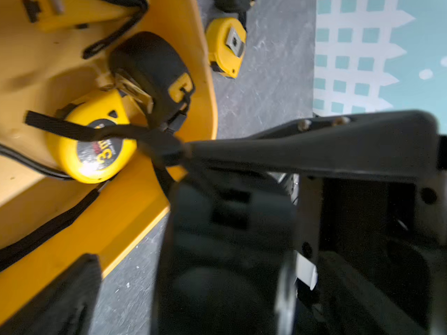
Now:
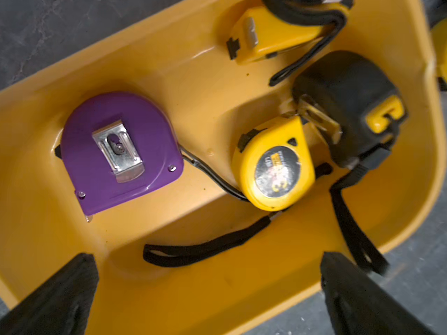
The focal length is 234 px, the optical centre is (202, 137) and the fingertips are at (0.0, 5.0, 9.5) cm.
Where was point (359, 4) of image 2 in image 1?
out of view
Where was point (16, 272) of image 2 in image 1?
out of view
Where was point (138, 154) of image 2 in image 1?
out of view
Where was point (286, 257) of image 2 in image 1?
[117, 219]
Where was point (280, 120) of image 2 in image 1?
[98, 93]
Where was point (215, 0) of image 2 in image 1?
out of view
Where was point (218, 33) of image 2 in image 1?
out of view
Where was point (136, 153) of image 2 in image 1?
out of view
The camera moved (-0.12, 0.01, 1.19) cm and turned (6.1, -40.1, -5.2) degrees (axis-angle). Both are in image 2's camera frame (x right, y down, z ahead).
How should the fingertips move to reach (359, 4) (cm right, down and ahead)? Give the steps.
Same point in image 1: out of view, so can't triangulate
Depth by eye ≈ 13.3 cm
Right of the camera ≈ 8.9 cm
Down from the camera ≈ -7.1 cm
Offset = (right, down, depth) − fingertips = (8.9, -7.1, 13.3) − (0.0, 5.0, 9.5) = (8.9, -12.1, 3.8) cm
Between the fingers? no
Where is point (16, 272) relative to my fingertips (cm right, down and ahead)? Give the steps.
Same point in image 1: out of view, so can't triangulate
Depth by eye ≈ 11.7 cm
Right of the camera ≈ -9.3 cm
Down from the camera ≈ 6.3 cm
Offset = (right, down, depth) − fingertips = (-9.3, 6.3, 11.7) − (0.0, 5.0, 9.5) = (-9.3, 1.3, 2.2) cm
Between the fingers? no
